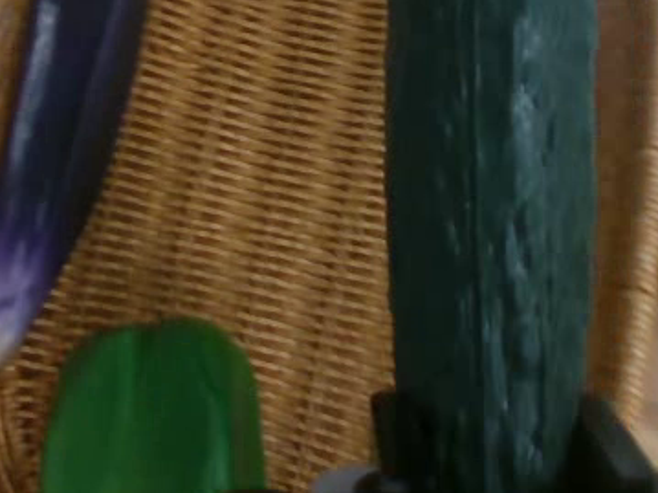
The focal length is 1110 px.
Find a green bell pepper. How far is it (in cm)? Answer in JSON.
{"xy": [147, 444], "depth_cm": 34.0}
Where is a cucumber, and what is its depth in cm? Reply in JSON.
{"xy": [490, 164], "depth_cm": 15.0}
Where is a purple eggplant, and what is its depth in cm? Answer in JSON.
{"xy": [41, 164], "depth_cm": 39.4}
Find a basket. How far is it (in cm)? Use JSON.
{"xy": [288, 143], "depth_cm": 41.8}
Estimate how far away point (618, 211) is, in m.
0.35
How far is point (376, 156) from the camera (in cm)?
41.2
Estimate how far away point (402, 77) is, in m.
0.16
